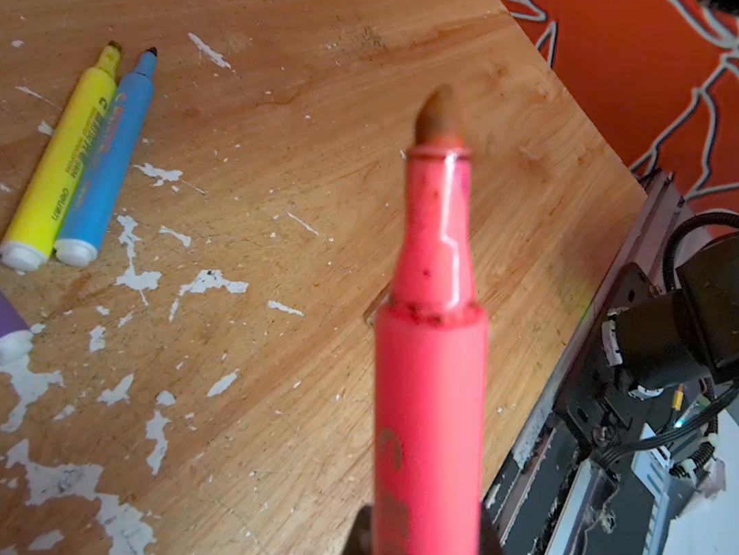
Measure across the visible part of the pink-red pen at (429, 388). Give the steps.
True size ≈ 1.4 cm
Edge pixels: (376, 388), (484, 390)
Size in the image = √((484 - 376)² + (390 - 388)²) = 108 px
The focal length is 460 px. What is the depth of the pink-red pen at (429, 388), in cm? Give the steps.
Distance = focal length × true size / size in the image = 460 × 1.4 / 108 = 6.0 cm
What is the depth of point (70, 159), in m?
0.20
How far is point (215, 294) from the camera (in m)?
0.22
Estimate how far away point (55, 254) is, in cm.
19.5
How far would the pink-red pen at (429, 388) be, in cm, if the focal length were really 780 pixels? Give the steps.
Distance = focal length × true size / size in the image = 780 × 1.4 / 108 = 10.1 cm
